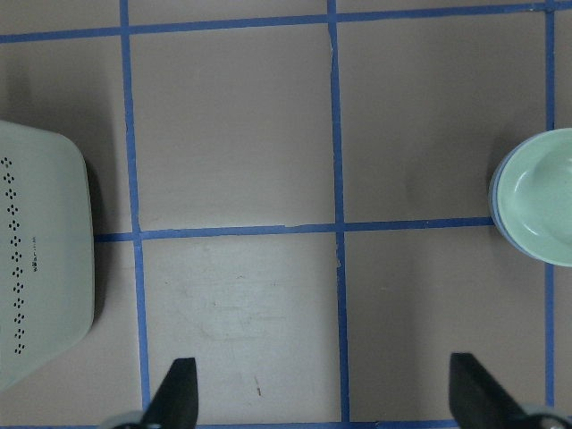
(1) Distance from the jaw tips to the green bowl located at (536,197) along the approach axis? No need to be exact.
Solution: Looks like 31 cm.
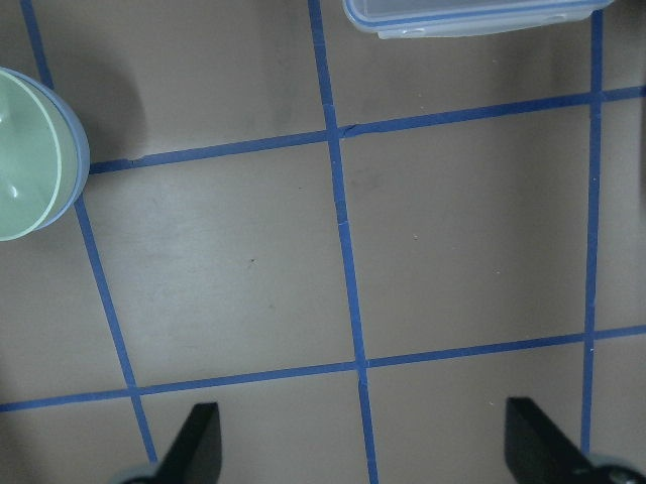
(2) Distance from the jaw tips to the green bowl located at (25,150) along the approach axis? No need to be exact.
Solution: Looks like 27 cm.
